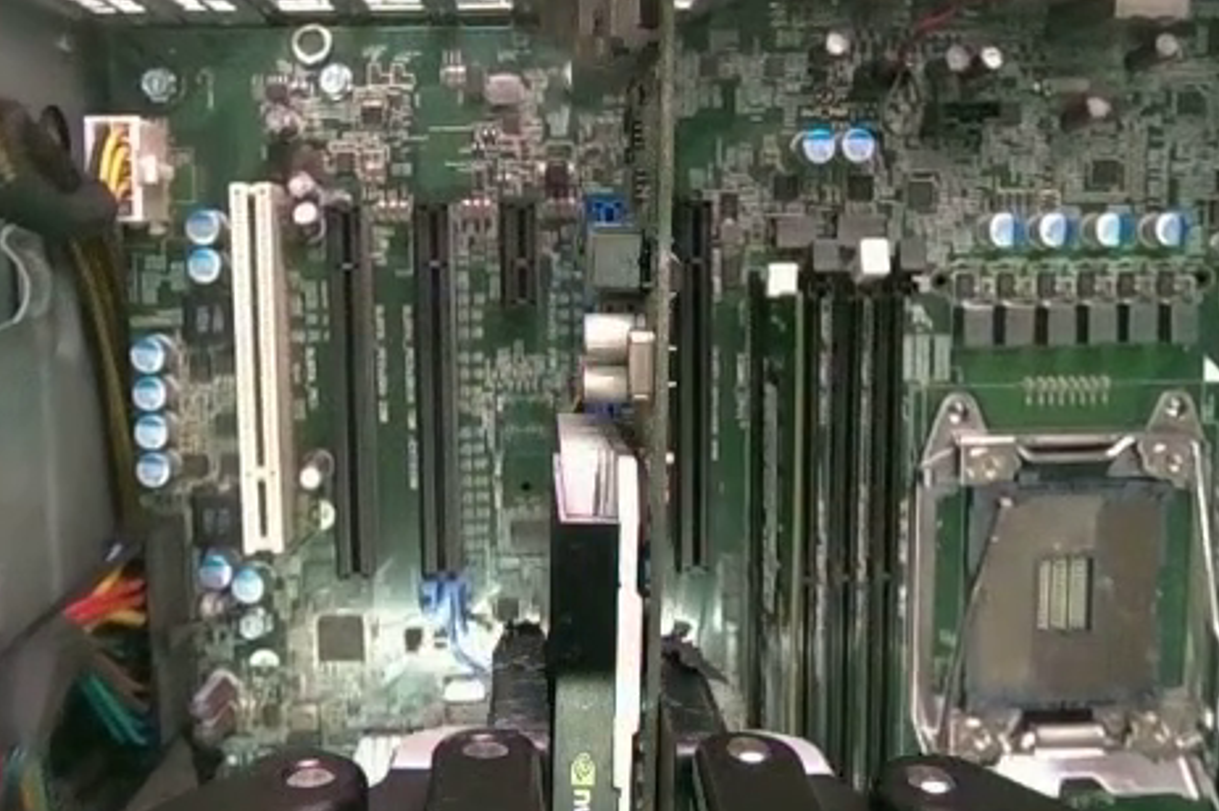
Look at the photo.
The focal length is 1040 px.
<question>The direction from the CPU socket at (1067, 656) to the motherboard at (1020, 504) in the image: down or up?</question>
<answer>Up</answer>
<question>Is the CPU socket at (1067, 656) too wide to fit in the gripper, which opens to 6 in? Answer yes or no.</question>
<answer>No</answer>
